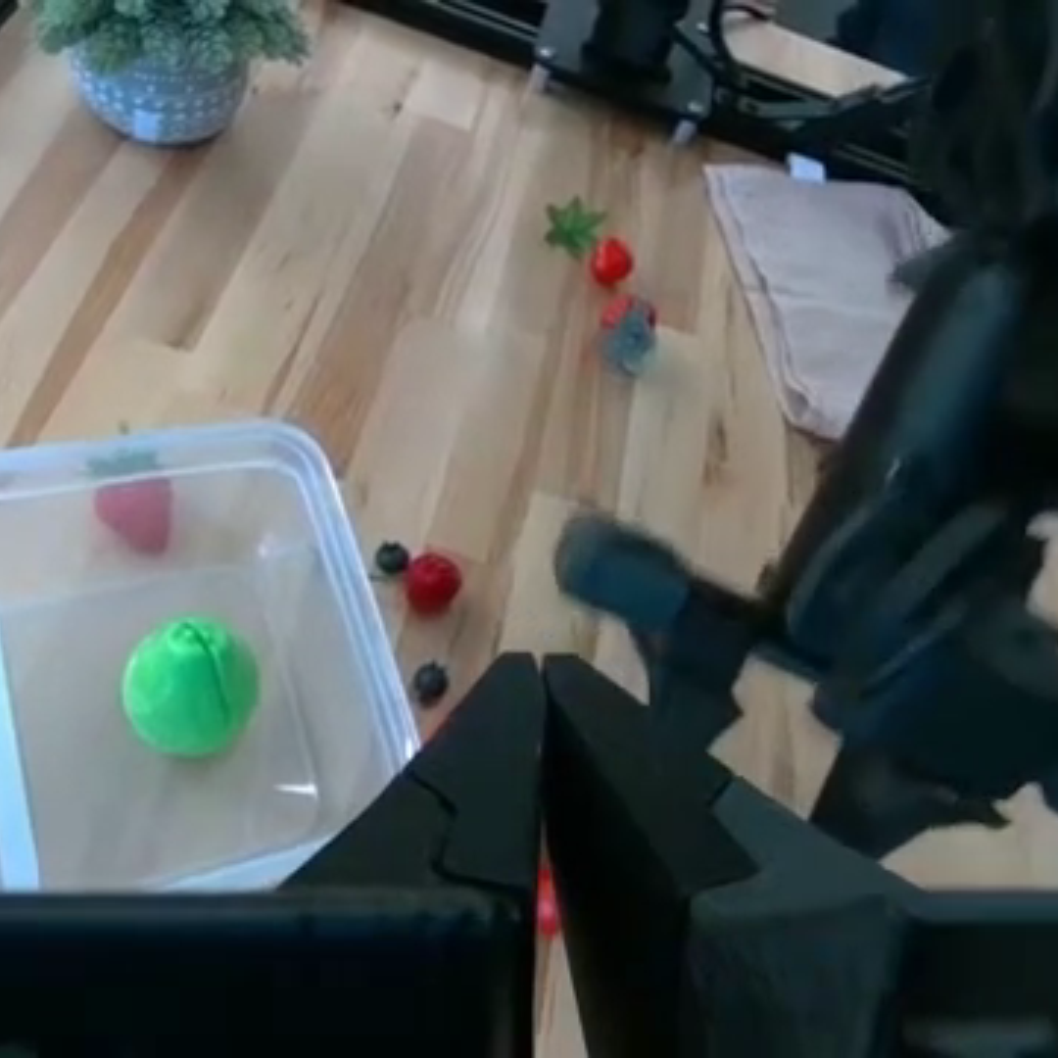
I'm about to grab the green round. How wide is it? Reply in plain English.
The true width of the green round is 2.0 inches.
Camera-to-green round range? Reply in plain English.
The green round sits 13.8 inches from the camera.
